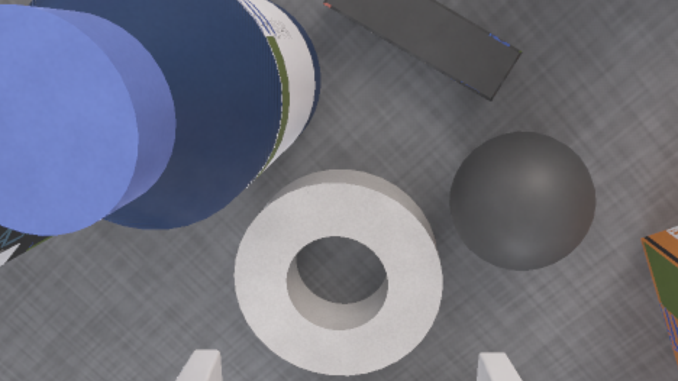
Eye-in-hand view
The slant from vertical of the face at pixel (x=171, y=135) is 2 degrees.
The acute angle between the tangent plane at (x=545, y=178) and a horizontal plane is 34 degrees.
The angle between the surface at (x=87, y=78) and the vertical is 90 degrees.
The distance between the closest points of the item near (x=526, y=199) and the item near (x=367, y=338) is 0.8 centimeters.
